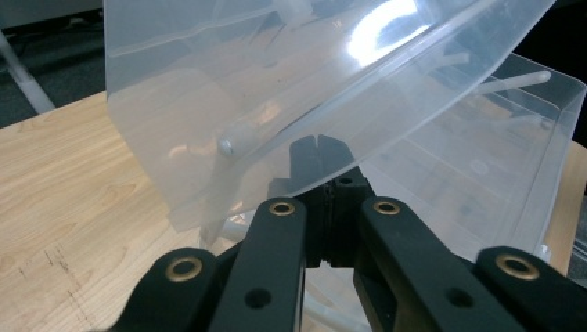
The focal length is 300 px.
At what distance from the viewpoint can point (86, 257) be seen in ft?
0.919

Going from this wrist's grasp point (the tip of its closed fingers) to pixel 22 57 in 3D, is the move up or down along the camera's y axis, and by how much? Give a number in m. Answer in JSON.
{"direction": "up", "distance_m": 0.538}

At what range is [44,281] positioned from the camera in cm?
26.3

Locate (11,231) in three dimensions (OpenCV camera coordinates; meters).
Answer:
(-0.271, 0.063, 0.287)

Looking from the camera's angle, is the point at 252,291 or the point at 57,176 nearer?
the point at 252,291

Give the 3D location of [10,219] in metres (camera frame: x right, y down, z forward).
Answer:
(-0.280, 0.052, 0.295)

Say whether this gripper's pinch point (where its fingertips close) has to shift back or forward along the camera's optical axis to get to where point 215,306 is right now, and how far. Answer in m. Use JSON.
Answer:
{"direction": "back", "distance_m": 0.049}

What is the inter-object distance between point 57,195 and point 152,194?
96mm

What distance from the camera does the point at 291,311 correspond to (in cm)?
4.7

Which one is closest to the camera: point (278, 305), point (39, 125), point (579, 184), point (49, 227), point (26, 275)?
point (278, 305)

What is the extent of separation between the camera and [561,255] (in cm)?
34.5

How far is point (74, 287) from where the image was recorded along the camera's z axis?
0.263 m

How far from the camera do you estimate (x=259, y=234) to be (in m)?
0.066

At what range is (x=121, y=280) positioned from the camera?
0.271 meters

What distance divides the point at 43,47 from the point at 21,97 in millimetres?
429

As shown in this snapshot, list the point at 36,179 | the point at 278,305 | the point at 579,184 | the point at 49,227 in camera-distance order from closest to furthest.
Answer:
the point at 278,305
the point at 49,227
the point at 36,179
the point at 579,184

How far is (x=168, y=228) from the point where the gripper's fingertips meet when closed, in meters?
0.252

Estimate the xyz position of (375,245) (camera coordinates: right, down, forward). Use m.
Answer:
(0.019, 0.018, 0.068)

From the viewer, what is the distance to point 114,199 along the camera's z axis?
0.322 meters

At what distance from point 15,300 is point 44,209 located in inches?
3.56

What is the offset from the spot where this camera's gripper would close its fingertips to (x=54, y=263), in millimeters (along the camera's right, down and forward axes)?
(-224, 94, 166)

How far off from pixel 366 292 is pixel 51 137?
1.432 ft

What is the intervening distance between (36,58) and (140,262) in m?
1.780

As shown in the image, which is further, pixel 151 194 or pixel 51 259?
pixel 151 194

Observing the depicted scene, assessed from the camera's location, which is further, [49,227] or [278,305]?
[49,227]

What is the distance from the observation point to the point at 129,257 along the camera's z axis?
11.22 inches
